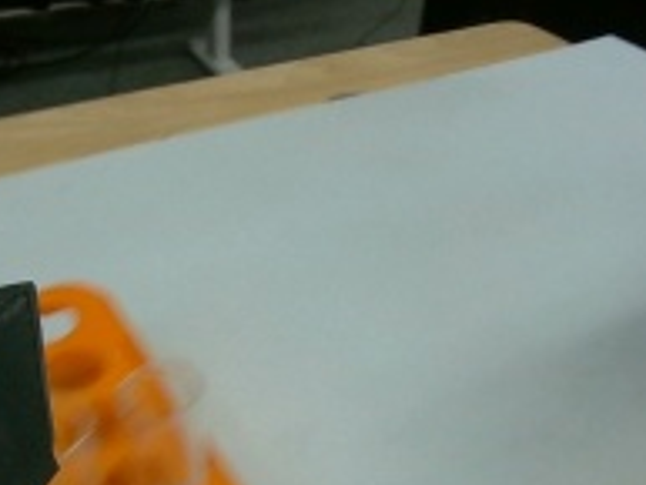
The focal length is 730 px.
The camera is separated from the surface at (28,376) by 3 inches.
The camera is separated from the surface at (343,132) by 17 inches.
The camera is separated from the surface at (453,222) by 15 inches.
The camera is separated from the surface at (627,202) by 16 inches.
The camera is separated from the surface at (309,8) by 92 inches.
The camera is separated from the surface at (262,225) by 14 inches.
